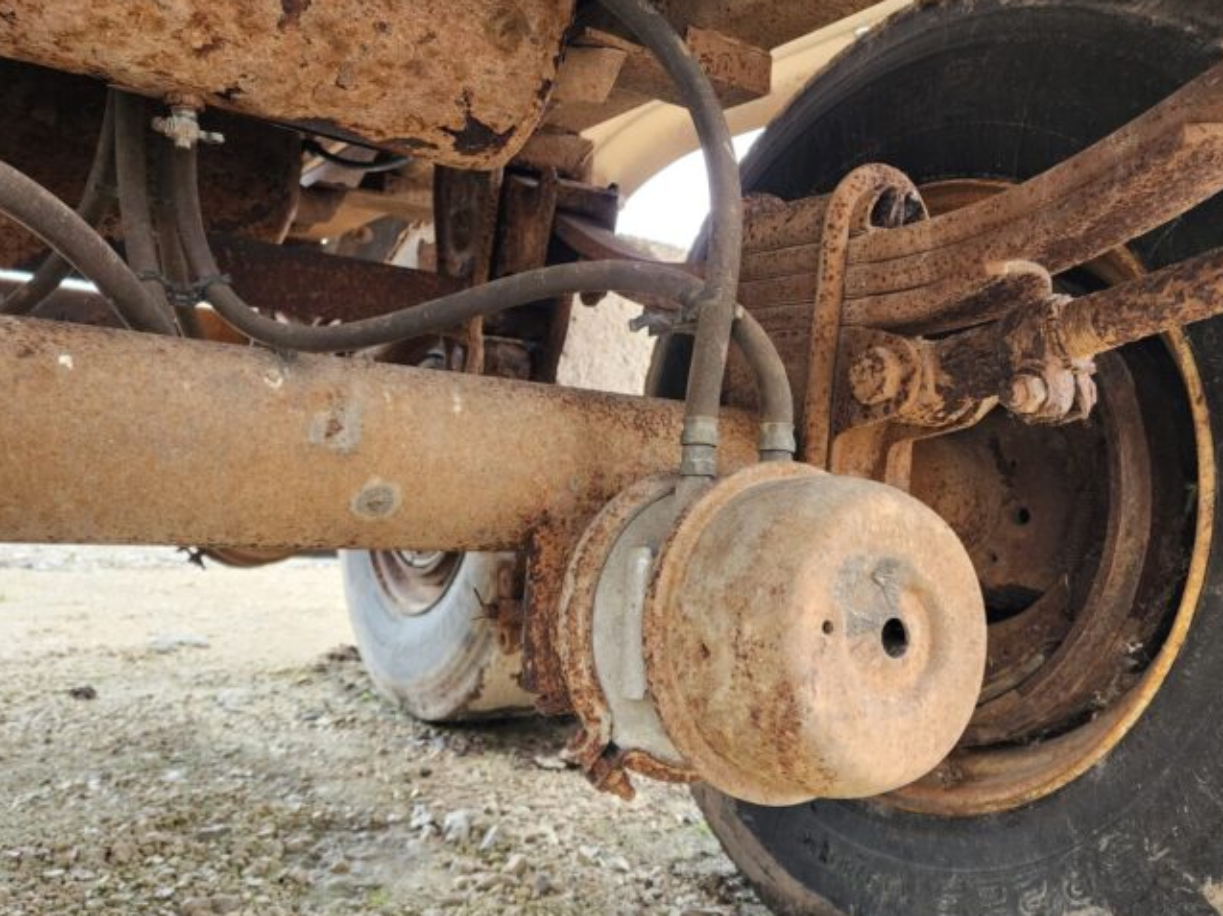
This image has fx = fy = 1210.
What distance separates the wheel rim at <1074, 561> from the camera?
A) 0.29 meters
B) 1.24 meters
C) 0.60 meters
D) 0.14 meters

B

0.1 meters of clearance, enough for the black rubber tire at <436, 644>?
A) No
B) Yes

A

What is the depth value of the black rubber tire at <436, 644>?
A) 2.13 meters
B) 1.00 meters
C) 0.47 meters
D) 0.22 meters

A

